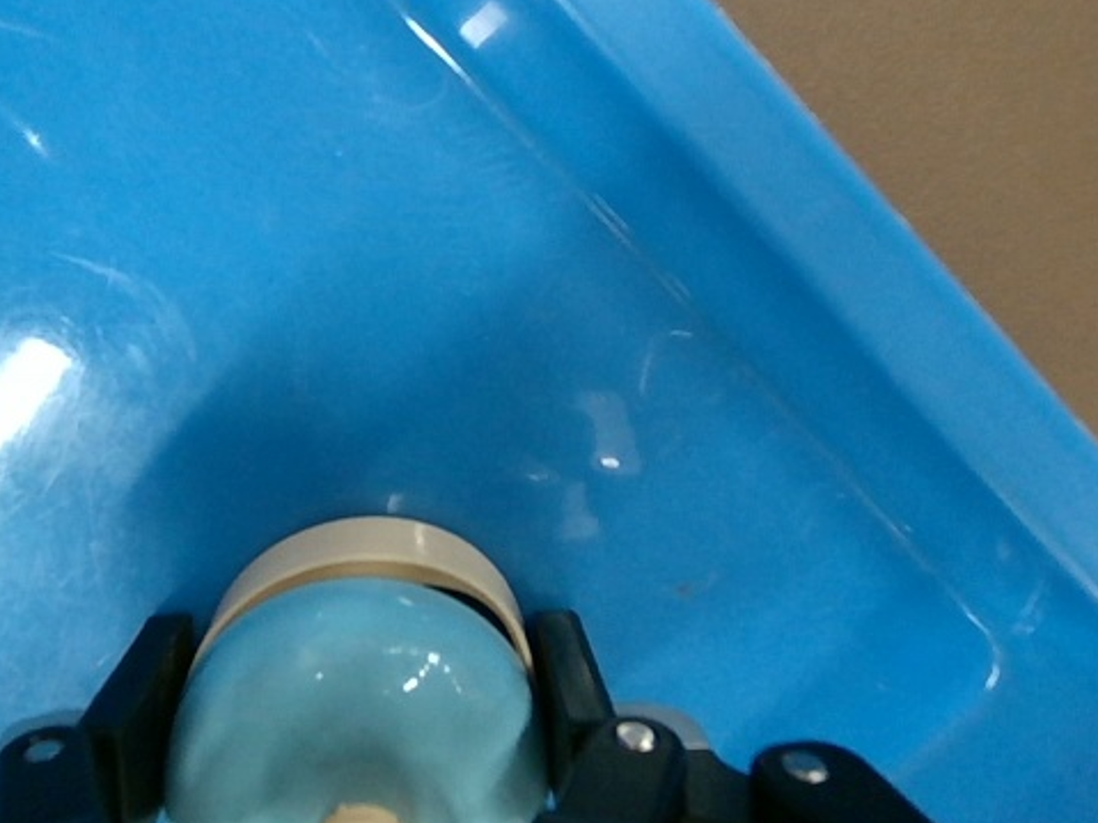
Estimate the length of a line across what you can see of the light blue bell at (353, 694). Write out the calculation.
True size: about 5.0 cm
Edges: (184, 694), (532, 694)
Size in the image = 532 - 184 = 348 px
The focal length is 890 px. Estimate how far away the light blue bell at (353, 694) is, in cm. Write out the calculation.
Distance from the camera = focal length * true size / size in the image = 890 * 5.0 / 348 = 12.8 cm
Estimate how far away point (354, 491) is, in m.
0.148
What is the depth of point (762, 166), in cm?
10.8
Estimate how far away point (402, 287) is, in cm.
14.1
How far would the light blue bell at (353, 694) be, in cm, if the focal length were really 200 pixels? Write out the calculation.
Distance from the camera = focal length * true size / size in the image = 200 * 5.0 / 348 = 2.9 cm
